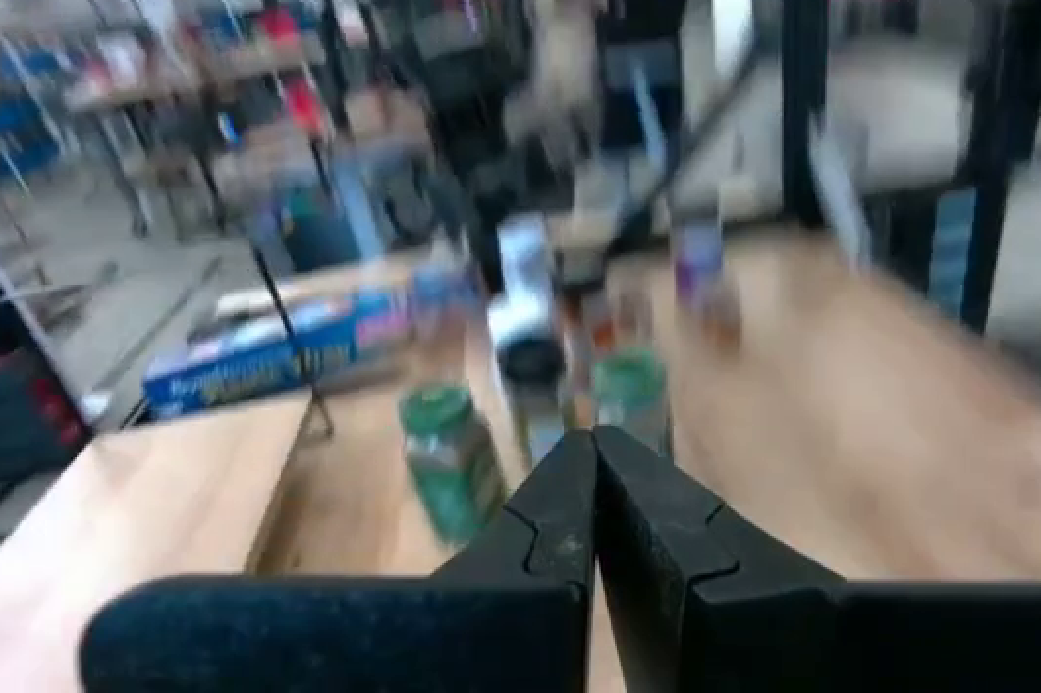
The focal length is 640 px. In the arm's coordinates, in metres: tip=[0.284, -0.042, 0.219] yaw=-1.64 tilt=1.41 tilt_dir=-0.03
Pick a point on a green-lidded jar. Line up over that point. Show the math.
Green-lidded jar: pixel (450, 456)
Where the gripper would land: below the image
Offset right in the image ≈ -0.097 m
Offset up in the image ≈ 0.202 m
Image right, in the arm's axes = (cos(yaw), sin(yaw)) = (cos(-1.64), sin(-1.64)) = (-0.069, -0.998)
Image up, in the arm's axes = (-sin(yaw), cos(yaw)) = (0.998, -0.069)
Move = offset right × image right + offset up × image up = -0.097 × (-0.069, -0.998) + 0.202 × (0.998, -0.069) = (0.208, 0.083) m
Target = tip + move = (0.284, -0.042) + (0.208, 0.083) = (0.492, 0.041) m
Length of the move = √(0.208² + 0.083²) = 0.224 m
Lined up before the move (within 0.02 m)? 0.224 ≥ 0.02, so no
